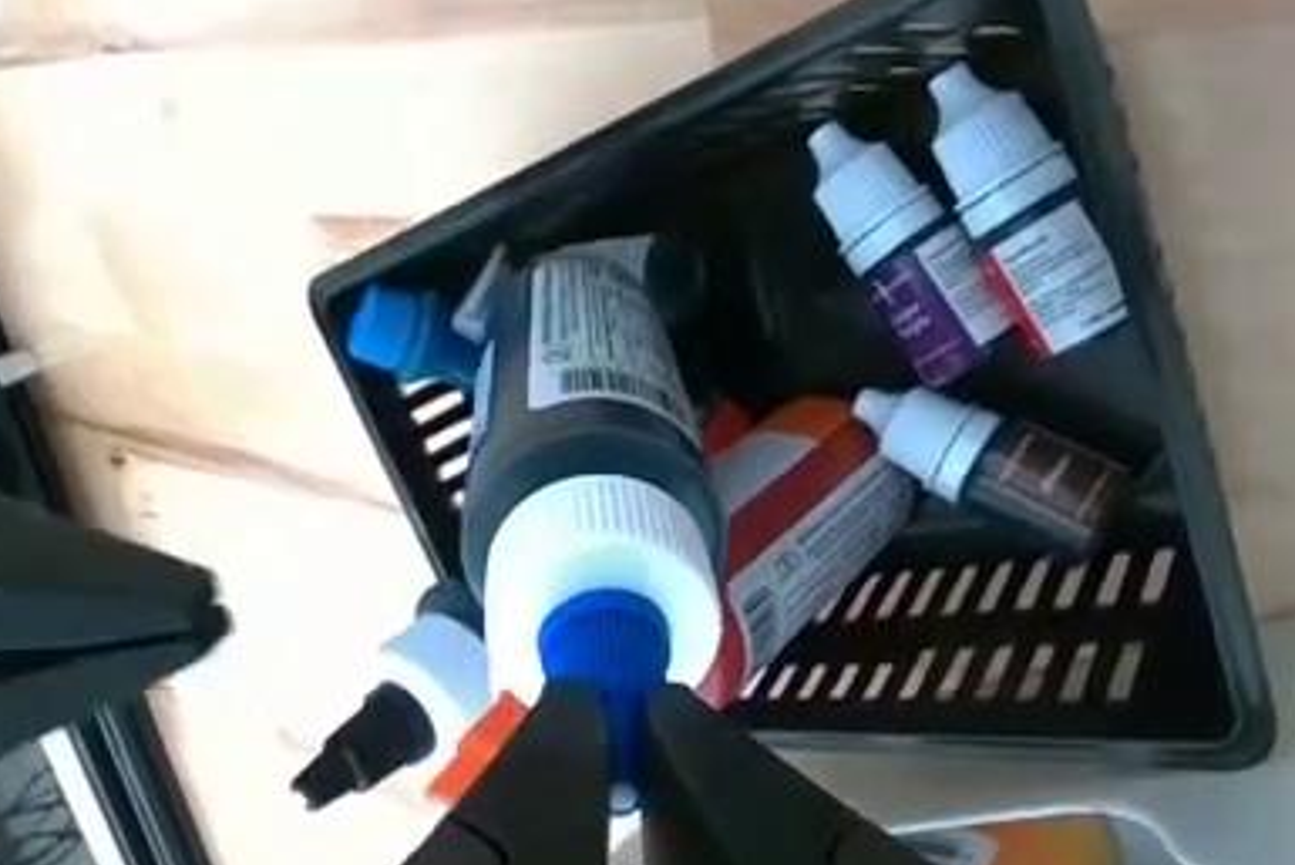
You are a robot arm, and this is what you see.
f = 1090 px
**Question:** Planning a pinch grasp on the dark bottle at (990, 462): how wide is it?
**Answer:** 0.016 meters

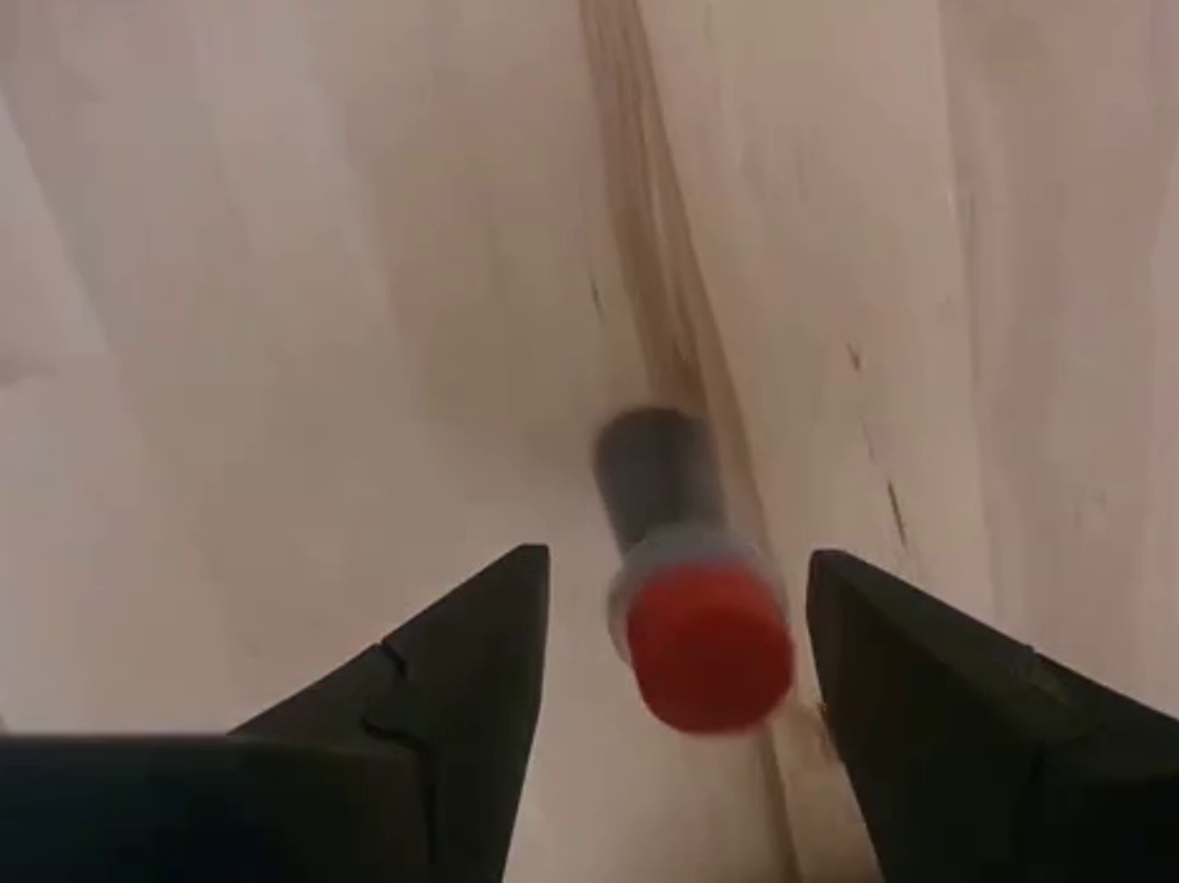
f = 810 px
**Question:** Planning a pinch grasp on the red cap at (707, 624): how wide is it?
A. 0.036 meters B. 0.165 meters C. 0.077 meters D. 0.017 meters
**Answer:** D

